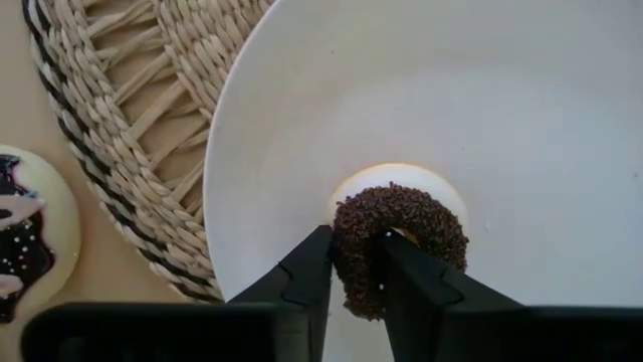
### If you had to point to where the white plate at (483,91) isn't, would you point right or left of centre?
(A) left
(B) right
(A) left

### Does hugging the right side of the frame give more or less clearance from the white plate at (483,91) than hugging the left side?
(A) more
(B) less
(B) less

